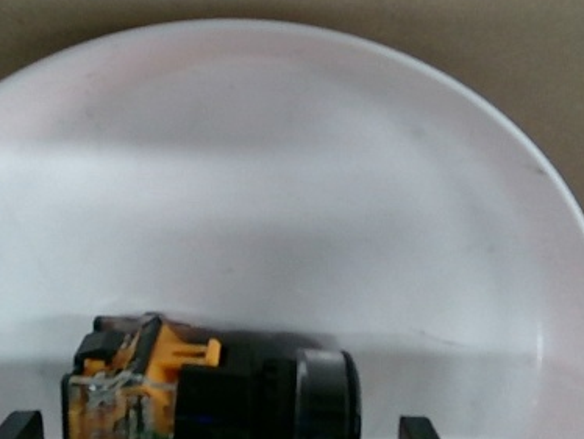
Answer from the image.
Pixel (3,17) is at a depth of 128 mm.
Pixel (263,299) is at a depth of 155 mm.
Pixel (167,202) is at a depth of 143 mm.
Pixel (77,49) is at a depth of 113 mm.
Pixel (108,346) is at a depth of 141 mm.
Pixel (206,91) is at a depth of 133 mm.
